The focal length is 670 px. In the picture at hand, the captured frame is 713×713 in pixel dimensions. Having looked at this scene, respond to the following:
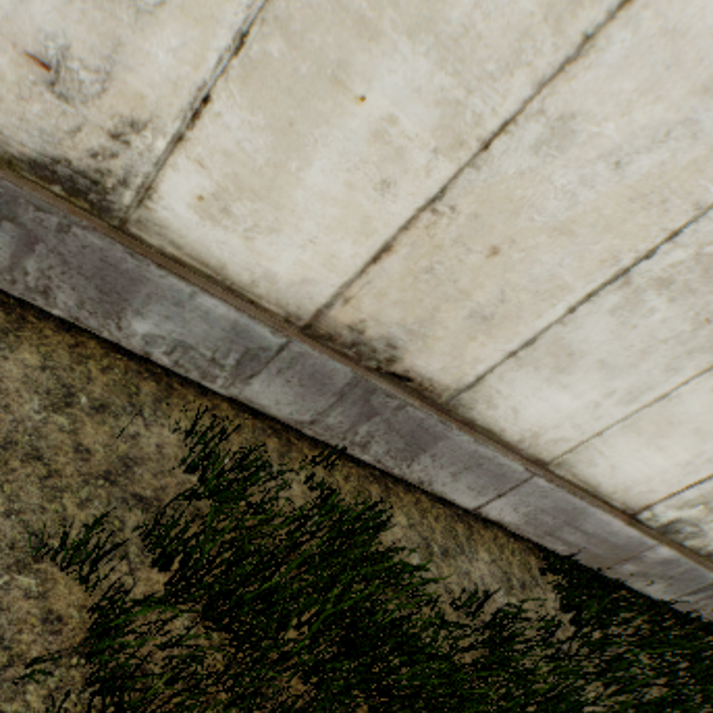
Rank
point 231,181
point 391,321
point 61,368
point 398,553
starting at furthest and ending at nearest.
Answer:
point 398,553, point 391,321, point 61,368, point 231,181

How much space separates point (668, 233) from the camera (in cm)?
404

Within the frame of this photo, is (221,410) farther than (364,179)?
Yes

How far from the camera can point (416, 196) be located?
11.9 feet

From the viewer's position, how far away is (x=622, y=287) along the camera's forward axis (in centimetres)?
426

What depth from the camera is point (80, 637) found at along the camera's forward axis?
2749 millimetres

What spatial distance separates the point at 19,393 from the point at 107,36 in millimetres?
1769

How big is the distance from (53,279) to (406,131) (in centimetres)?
198

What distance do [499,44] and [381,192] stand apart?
779 mm

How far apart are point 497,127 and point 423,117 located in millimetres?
366

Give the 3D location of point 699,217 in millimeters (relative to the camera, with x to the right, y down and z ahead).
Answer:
(1750, -686, 3994)

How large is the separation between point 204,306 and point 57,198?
0.97 metres

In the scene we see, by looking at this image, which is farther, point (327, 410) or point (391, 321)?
point (327, 410)

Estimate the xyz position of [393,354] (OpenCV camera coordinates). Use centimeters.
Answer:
(21, 1, 436)

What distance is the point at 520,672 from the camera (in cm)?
442

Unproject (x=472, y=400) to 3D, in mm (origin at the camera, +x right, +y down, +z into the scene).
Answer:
(765, 325, 4757)

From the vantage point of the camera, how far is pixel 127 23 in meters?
2.87

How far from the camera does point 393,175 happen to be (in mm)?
3532

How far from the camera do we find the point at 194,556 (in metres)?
3.52

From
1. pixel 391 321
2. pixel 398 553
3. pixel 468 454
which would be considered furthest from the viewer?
pixel 468 454

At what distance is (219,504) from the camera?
147 inches

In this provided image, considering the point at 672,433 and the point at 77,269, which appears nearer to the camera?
the point at 77,269

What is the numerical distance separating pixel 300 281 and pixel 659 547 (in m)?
4.57
